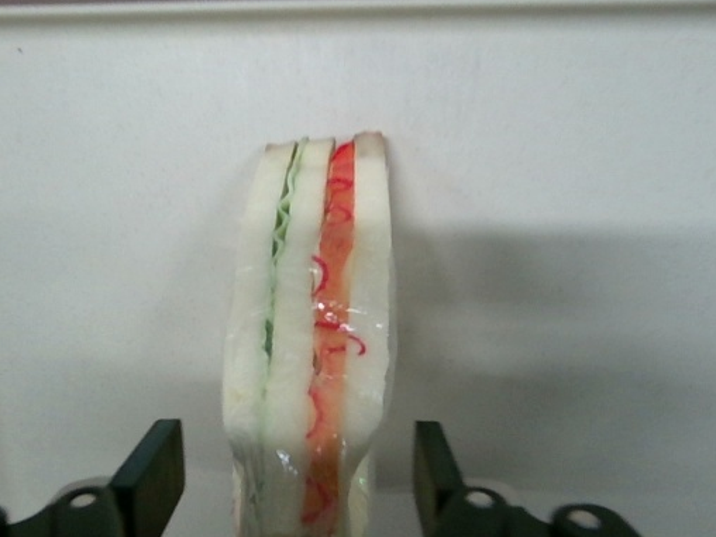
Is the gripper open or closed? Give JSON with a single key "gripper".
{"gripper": "open"}
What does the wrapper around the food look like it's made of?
clear plastic film
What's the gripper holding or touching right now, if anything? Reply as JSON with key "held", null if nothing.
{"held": null}
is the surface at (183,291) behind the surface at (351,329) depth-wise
Yes.
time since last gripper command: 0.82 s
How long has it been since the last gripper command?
It's been 0.82 s since the last gripper command.
